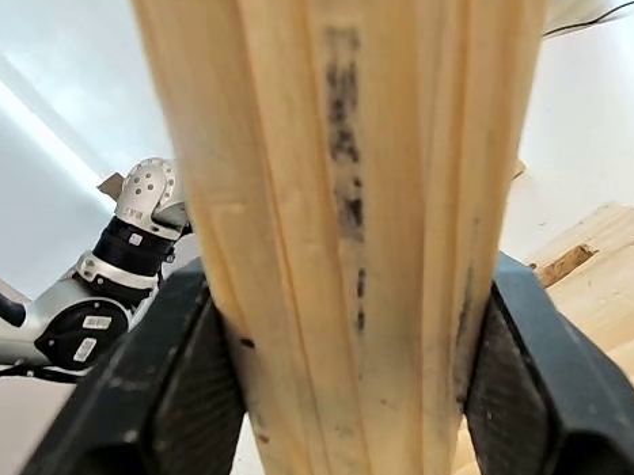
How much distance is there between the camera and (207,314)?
6.6 centimetres

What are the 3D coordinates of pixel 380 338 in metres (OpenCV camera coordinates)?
(0.010, 0.016, 0.064)

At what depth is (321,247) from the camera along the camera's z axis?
58mm

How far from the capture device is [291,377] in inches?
2.80

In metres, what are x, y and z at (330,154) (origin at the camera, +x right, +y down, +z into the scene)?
(0.002, -0.011, 0.053)

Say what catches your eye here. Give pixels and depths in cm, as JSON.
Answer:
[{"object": "leg", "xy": [352, 168], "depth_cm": 5.4}]

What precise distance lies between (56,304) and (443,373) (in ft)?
1.343

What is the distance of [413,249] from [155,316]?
0.134 ft

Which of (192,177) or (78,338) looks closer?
(192,177)

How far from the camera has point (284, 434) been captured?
80mm

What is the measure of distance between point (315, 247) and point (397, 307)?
16mm

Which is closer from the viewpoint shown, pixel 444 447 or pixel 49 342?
pixel 444 447

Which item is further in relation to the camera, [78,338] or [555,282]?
[78,338]

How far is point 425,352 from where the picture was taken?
0.216 ft

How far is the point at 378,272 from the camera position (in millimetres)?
60

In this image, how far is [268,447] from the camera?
84 mm

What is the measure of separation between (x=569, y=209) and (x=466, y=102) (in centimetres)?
28.4

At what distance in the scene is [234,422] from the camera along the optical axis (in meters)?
0.078
